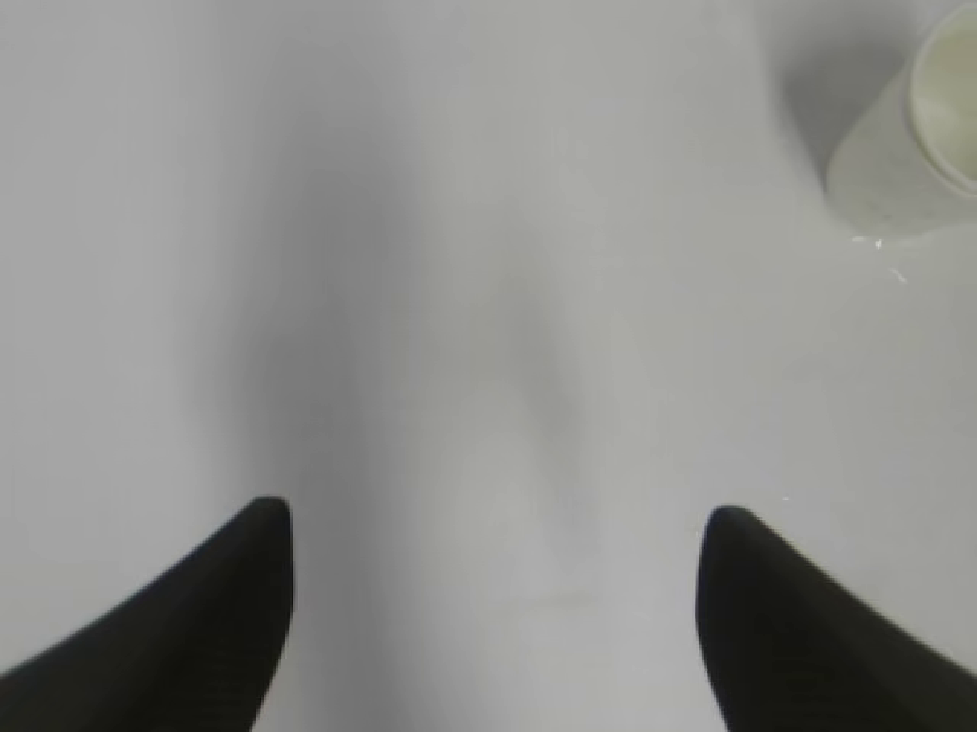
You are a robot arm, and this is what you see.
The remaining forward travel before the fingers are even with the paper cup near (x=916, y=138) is 0.153 metres.
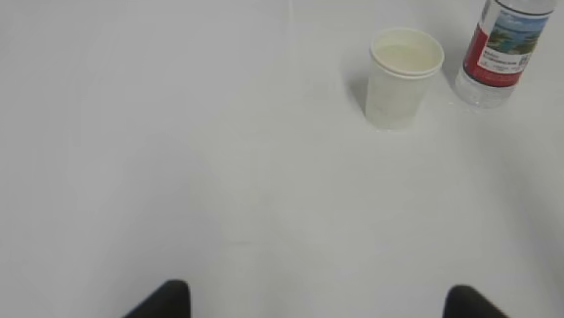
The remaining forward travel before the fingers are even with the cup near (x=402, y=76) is 0.347 metres.
